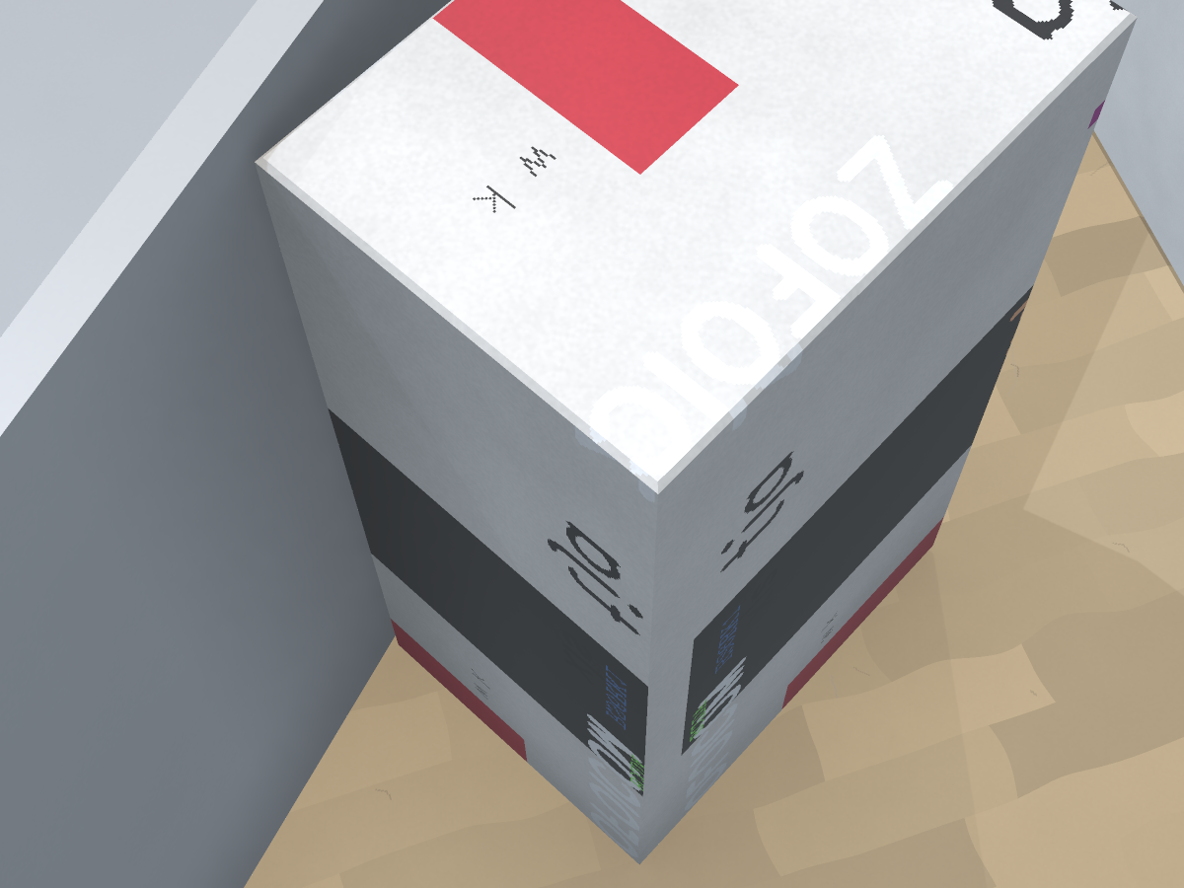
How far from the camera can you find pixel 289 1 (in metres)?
0.221

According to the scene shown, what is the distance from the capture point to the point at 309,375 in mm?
266

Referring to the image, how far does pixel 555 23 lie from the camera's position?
22.6cm

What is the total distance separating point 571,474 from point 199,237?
5.2cm

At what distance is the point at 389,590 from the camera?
1.094 ft

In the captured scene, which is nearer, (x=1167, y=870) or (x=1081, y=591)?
(x=1167, y=870)

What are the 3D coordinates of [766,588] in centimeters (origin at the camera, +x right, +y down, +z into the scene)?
(2.6, 2.1, 27.3)

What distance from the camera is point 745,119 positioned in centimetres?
21.9

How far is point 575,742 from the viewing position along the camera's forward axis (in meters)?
0.310

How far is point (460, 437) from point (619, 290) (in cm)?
3.8

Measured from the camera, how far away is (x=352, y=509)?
30.9 centimetres

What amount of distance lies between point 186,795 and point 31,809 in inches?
2.11

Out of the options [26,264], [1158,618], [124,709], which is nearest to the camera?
[124,709]

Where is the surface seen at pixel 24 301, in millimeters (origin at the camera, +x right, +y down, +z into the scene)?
(-123, -31, 398)

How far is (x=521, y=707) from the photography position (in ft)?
1.057

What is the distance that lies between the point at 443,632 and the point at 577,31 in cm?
13.3

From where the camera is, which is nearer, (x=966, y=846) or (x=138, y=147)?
(x=966, y=846)
